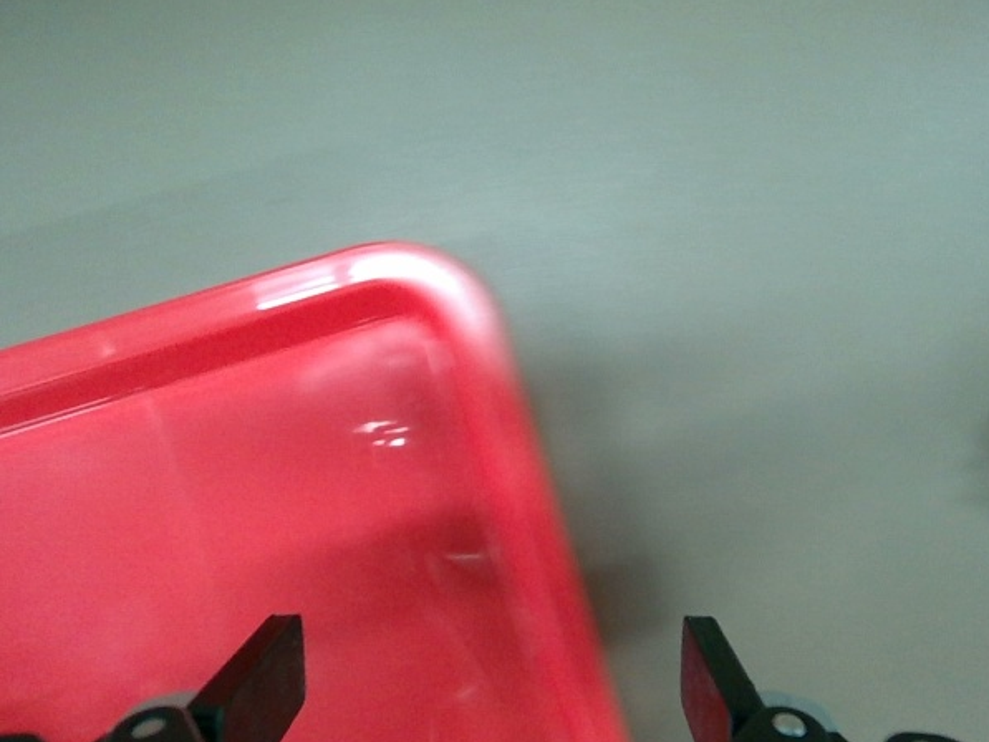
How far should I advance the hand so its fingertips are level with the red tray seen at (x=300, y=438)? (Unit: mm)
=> 81
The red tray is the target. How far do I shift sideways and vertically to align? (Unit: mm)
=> left: 78 / up: 36
